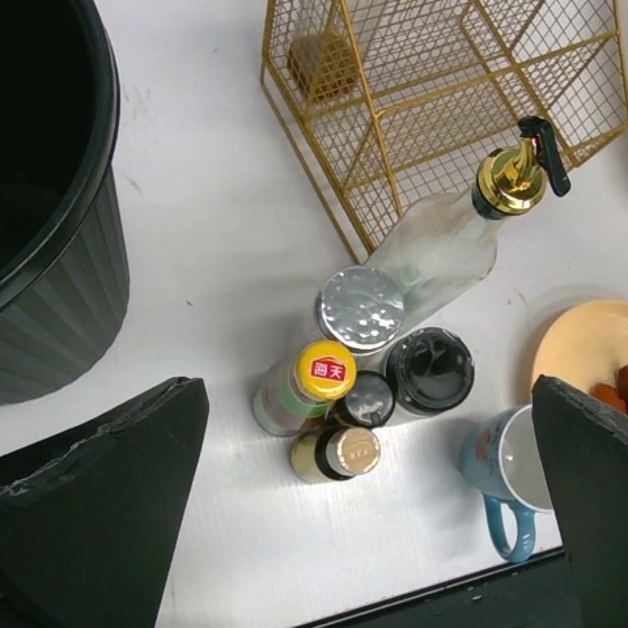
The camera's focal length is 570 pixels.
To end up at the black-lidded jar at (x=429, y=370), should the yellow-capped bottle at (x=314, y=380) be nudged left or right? right
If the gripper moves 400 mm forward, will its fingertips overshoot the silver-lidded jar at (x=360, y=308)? Yes.
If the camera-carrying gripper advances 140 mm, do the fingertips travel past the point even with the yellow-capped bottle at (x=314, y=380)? Yes.
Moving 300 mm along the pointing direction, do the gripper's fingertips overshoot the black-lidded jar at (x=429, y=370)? Yes.
